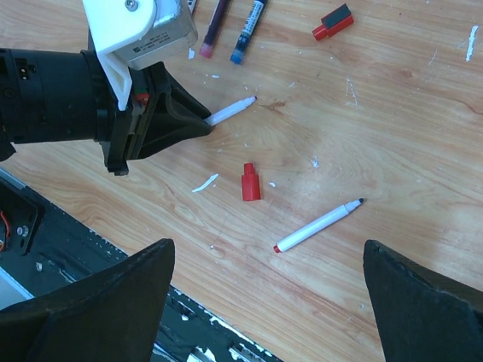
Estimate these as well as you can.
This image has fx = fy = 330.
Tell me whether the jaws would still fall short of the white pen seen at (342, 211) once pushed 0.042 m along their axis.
yes
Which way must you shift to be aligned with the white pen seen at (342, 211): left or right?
right
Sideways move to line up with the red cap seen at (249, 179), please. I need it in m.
left 0.012 m
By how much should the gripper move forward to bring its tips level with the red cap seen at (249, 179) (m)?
approx. 0.126 m
